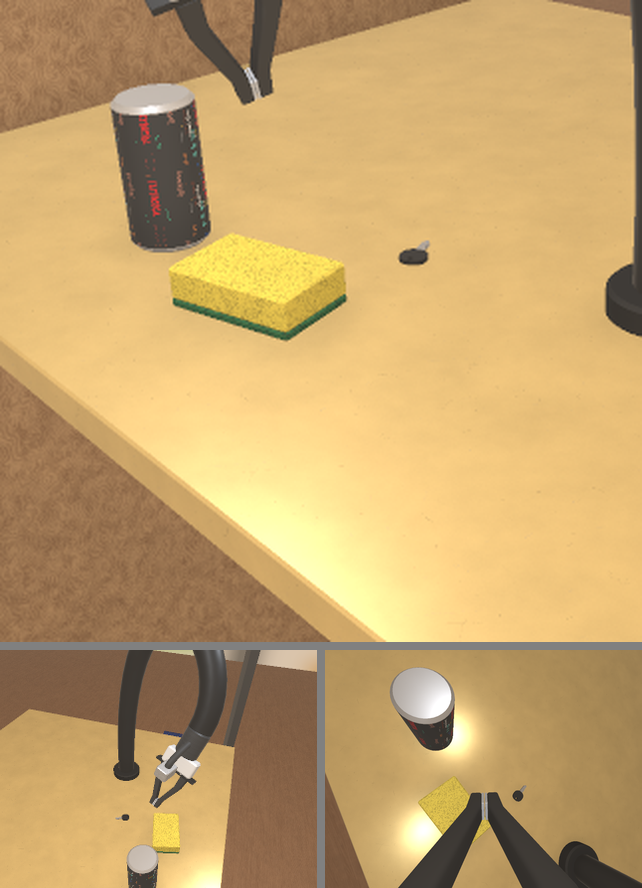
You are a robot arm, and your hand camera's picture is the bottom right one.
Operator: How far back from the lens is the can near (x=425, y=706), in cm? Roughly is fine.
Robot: Maybe 14 centimeters.
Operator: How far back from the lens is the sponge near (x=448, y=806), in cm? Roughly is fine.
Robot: Maybe 22 centimeters.
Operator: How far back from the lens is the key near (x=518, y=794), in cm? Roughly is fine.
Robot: Maybe 28 centimeters.
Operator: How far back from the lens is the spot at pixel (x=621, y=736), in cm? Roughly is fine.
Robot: Maybe 38 centimeters.
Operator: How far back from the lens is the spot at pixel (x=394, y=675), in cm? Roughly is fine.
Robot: Maybe 26 centimeters.
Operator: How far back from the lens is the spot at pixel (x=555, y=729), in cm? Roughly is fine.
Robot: Maybe 33 centimeters.
